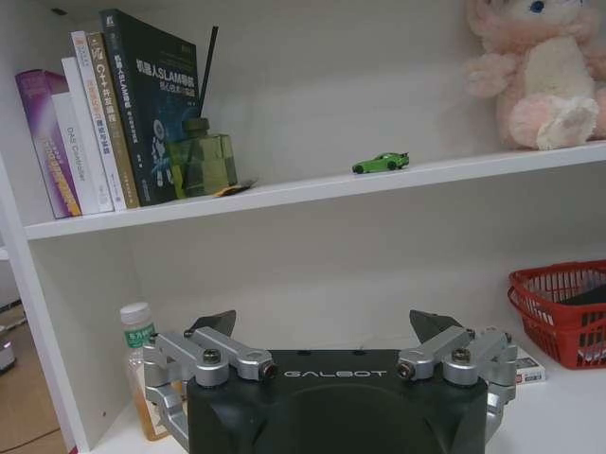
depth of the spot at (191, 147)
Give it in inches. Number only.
22.6
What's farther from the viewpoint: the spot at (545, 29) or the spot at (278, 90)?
spot at (278, 90)
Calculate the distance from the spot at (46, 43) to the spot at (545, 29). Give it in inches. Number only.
29.6
